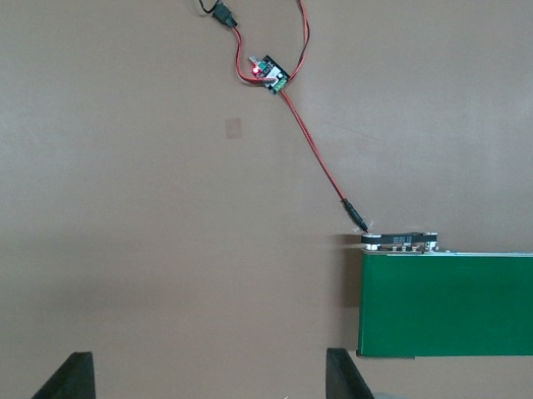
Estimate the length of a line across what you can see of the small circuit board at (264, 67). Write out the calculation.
Physical size ≈ 6.5 cm
Endpoints: (252, 55), (283, 86)
Size in pixels = √((283 - 252)² + (86 - 55)²) = 44 px
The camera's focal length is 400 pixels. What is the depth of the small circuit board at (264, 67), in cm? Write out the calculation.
Depth = focal length · physical size / size in pixels = 400 · 6.5 / 44 = 59.1 cm
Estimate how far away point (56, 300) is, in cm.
60.7
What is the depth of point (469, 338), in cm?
56.2
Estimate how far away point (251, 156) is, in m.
0.599
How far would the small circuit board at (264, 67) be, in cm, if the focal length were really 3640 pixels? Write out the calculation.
Depth = focal length · physical size / size in pixels = 3640 · 6.5 / 44 = 537.7 cm
